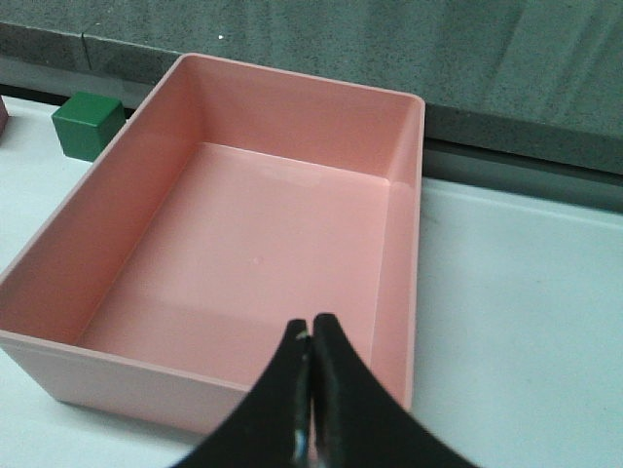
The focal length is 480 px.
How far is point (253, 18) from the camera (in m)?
0.556
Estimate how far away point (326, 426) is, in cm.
7.7
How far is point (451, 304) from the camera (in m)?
0.424
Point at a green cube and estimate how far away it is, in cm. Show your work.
Pixel: (90, 119)
Opposite edges: (63, 149), (106, 97)
Apparent size = √((106 - 63)² + (149 - 97)²) = 67 px
Real size ≈ 6.9 cm
Distance = focal length · real size / apparent size = 480 · 6.9 / 67 = 49.4 cm
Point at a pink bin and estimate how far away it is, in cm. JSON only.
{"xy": [249, 205], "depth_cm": 47.7}
